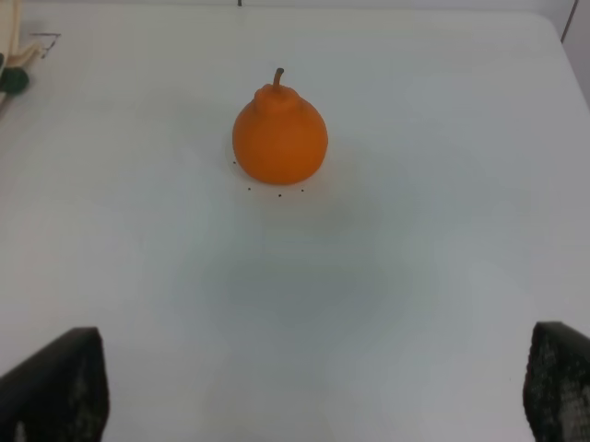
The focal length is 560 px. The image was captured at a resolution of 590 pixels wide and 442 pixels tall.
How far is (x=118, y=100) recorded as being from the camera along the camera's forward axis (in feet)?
1.92

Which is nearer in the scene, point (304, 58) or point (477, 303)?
point (477, 303)

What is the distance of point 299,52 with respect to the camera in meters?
0.65

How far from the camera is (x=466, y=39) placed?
0.68 meters

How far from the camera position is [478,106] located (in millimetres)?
590

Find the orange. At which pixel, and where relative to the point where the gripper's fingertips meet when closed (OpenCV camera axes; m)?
[279,138], offset (-0.017, -0.100, 0.350)

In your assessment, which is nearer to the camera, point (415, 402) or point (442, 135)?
point (415, 402)

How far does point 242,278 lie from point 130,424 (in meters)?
0.13

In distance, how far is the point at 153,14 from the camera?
70.0 centimetres

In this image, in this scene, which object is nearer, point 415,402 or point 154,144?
point 415,402

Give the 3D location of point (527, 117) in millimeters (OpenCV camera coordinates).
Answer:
(236, -107, 579)

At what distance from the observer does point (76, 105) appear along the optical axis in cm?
57.8

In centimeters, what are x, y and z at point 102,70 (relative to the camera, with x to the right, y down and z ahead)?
(-21.2, -16.6, 61.9)

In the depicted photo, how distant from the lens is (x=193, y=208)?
487mm

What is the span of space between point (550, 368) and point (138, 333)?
335 mm

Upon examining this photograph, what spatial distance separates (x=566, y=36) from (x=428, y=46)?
0.679 feet

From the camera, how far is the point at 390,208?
490mm

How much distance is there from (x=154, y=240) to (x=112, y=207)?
0.182 feet
